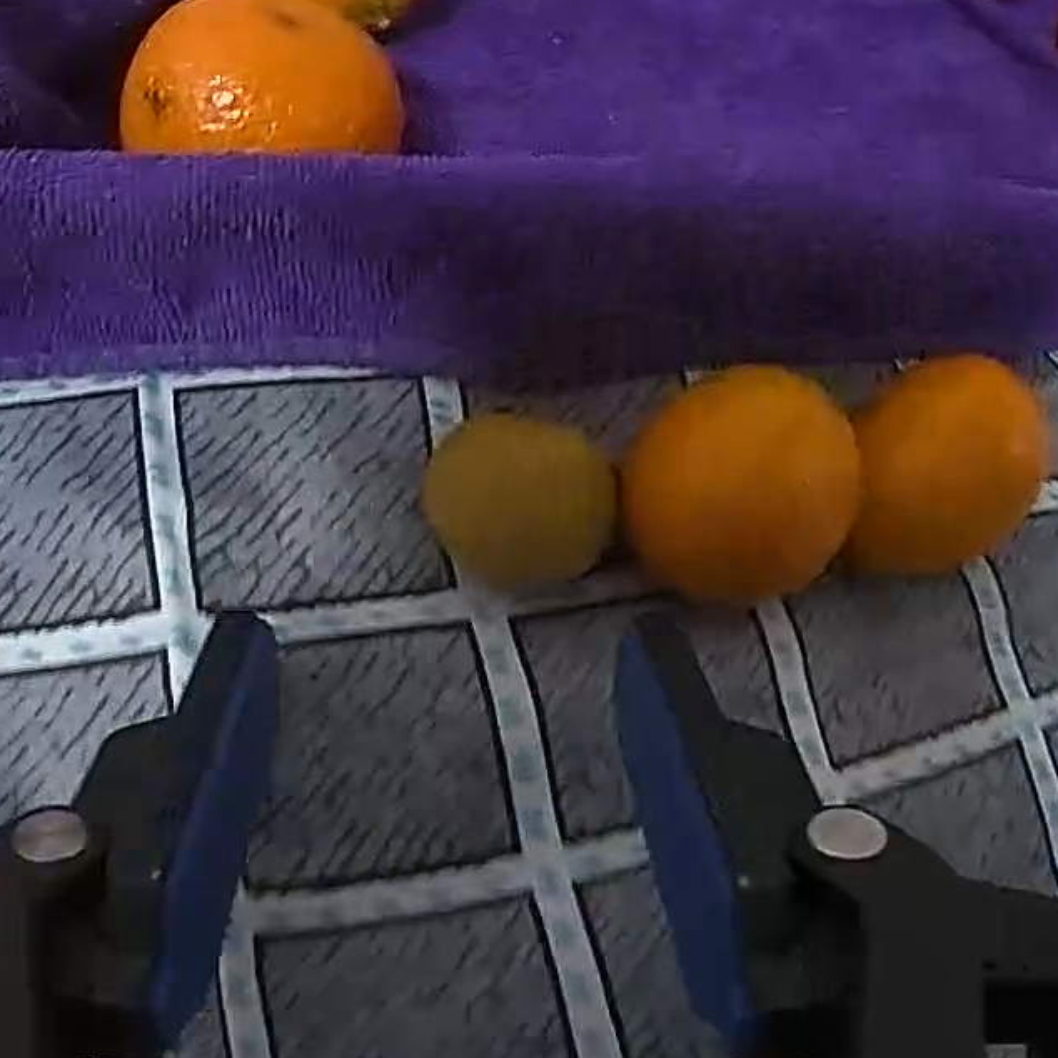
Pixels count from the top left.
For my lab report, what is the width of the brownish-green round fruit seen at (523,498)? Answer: 2.5 centimeters
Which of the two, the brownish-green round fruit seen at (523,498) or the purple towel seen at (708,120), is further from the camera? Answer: the purple towel
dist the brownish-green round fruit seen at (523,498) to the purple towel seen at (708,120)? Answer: 9.6 centimeters
